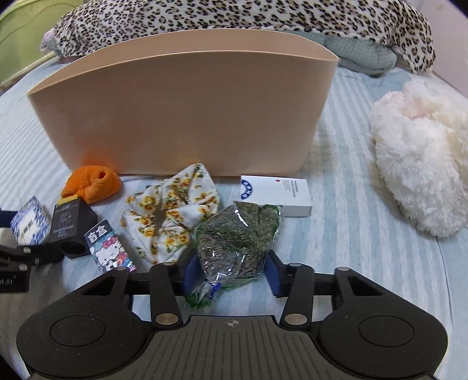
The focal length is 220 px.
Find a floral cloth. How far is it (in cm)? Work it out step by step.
Position in the image: (173, 213)
Edge pixels: (154, 184), (185, 250)
Apparent size = √((185 − 154)² + (250 − 184)²) = 73 px
True size ≈ 5.4 cm
Depth = focal length × true size / apparent size = 220 × 5.4 / 73 = 16.3 cm
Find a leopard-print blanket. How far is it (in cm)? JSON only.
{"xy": [234, 17], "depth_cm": 45.0}
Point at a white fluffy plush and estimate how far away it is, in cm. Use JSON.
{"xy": [418, 163], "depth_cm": 13.9}
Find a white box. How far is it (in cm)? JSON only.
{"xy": [278, 192], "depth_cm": 17.9}
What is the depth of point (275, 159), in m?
0.179
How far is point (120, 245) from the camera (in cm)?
13.4
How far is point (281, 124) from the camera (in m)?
0.149
